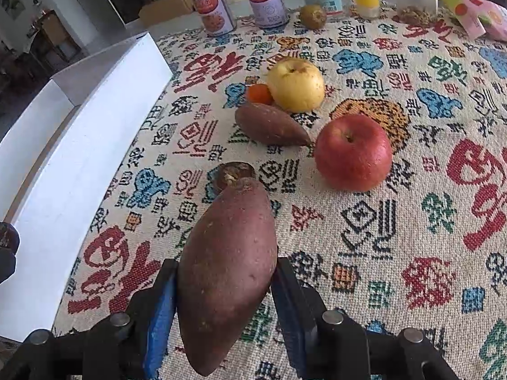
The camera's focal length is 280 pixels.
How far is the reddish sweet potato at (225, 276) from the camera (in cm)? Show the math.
True span ≈ 3.6 cm
Opposite edges: (180, 258), (266, 292)
Span in pixels = sqrt((266 - 180)^2 + (292 - 258)^2) = 92 px
Distance from the camera = focal length * true span / span in pixels = 280 * 3.6 / 92 = 11.0 cm
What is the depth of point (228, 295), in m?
0.09
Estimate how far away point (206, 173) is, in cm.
30.5
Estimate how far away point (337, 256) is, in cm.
20.3
